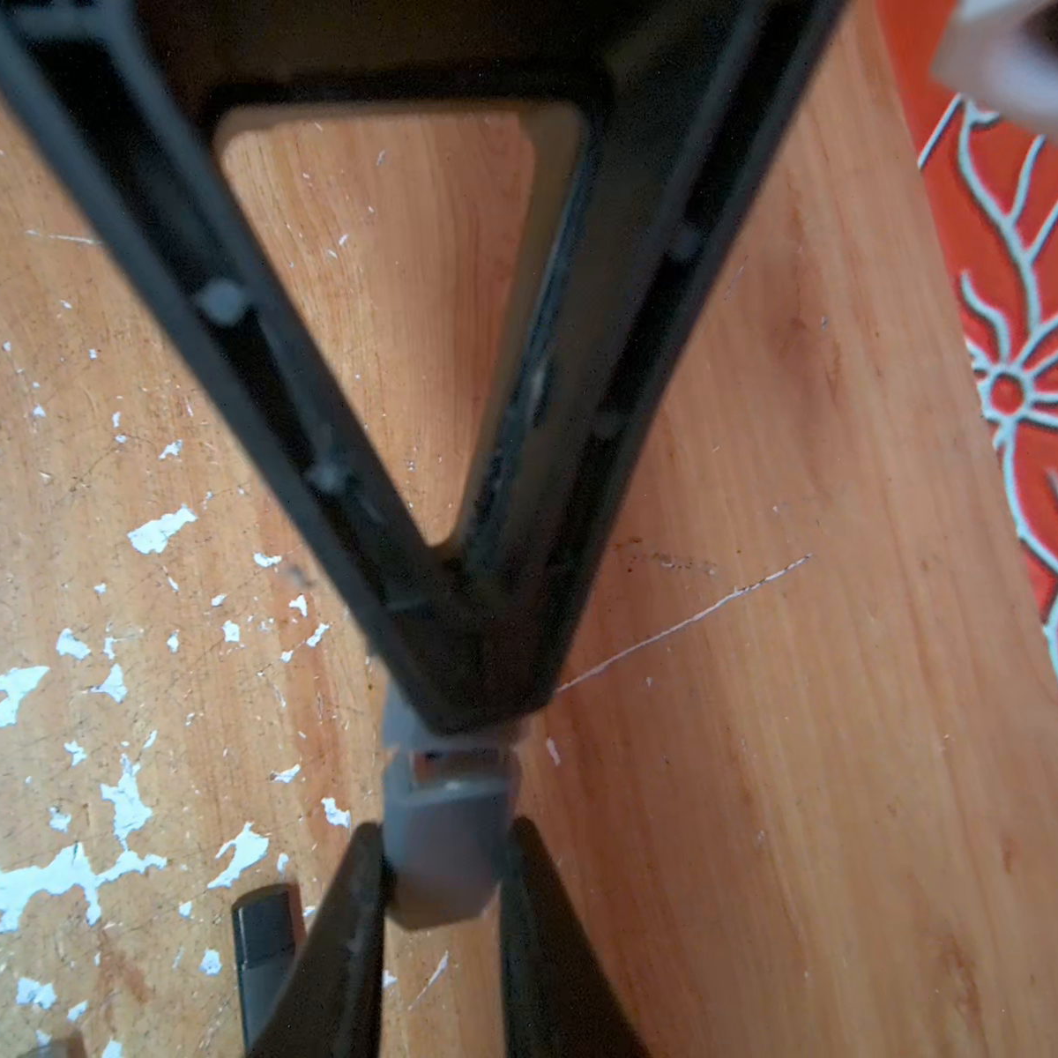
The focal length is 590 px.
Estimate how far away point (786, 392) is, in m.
0.313
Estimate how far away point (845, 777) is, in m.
0.286
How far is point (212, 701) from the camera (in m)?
0.188
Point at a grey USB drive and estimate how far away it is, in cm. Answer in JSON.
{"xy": [444, 875], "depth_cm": 9.0}
